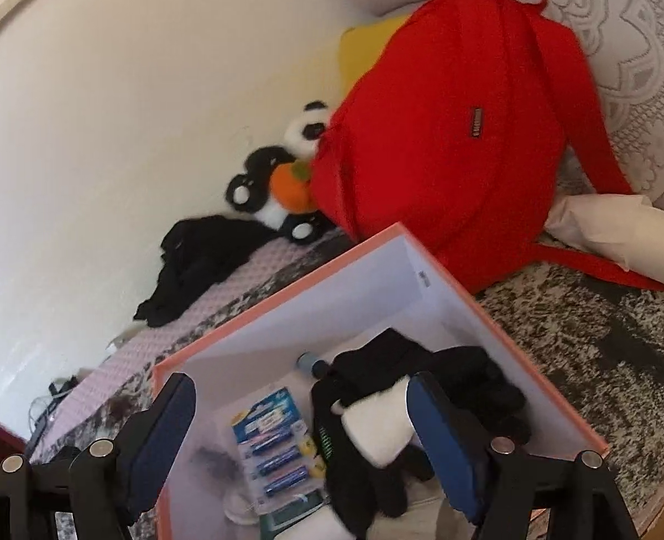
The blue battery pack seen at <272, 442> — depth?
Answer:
35.6cm
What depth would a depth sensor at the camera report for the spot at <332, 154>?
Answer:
47.8cm
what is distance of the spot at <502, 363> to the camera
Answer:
27.3cm
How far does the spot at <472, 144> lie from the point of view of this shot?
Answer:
37.4cm
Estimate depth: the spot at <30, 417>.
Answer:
73.2cm
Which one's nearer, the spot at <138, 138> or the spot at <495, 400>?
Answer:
the spot at <495, 400>
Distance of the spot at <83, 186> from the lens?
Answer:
61.7cm
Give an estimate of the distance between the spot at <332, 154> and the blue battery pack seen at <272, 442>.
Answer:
39.3cm
